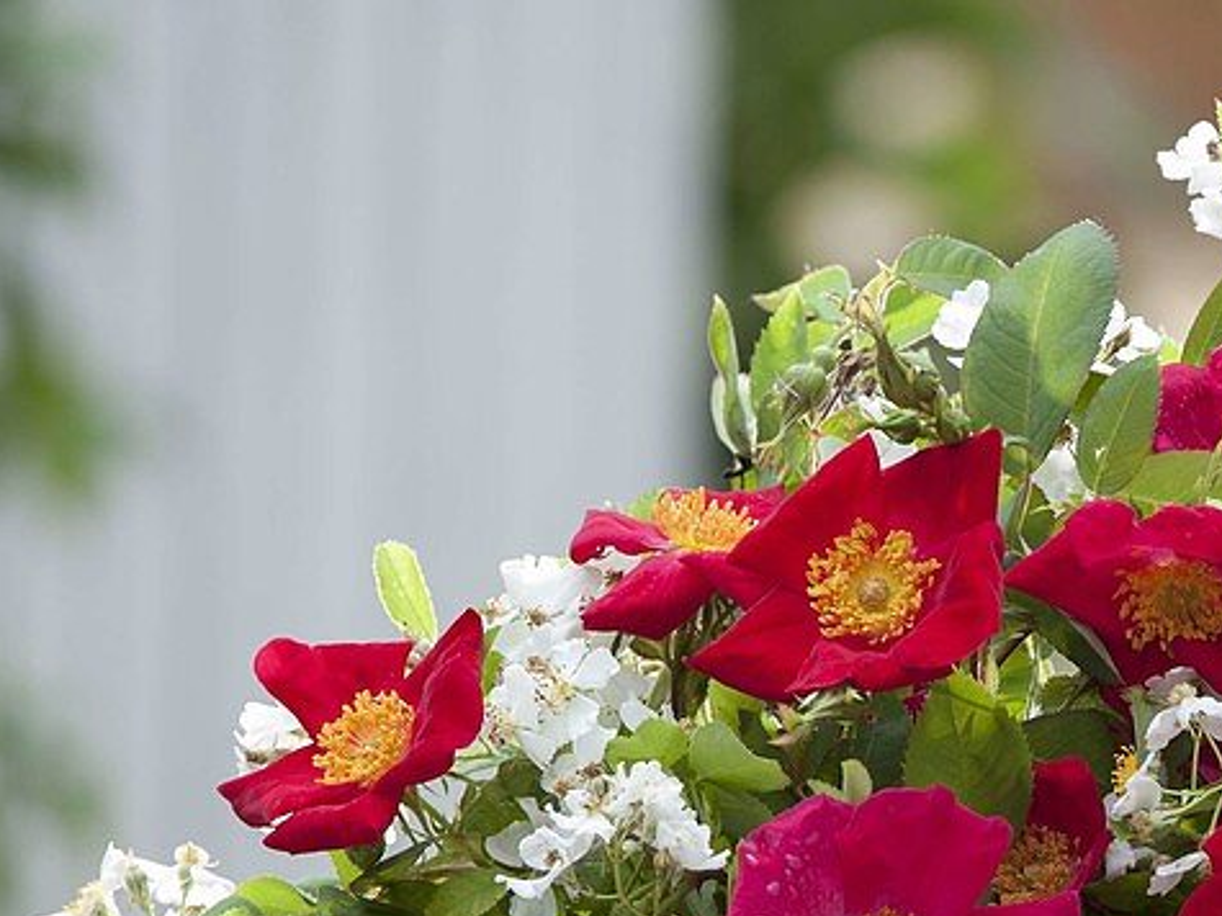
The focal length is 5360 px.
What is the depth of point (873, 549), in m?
1.017
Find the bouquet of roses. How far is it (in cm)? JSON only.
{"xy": [1099, 837], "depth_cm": 102.0}
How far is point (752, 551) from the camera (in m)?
1.017
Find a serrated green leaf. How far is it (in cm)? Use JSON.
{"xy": [1043, 335], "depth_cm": 103.1}
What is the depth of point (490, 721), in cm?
102.7
